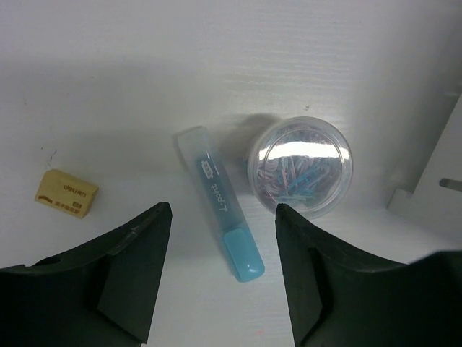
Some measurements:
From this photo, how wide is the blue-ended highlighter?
2.3 cm

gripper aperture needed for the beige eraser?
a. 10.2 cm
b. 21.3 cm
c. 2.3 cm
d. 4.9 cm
c

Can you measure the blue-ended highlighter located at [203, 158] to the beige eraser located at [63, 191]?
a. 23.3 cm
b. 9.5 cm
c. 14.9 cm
b

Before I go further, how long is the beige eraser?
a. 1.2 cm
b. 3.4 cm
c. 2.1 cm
b

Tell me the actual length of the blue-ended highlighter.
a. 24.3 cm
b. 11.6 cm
b

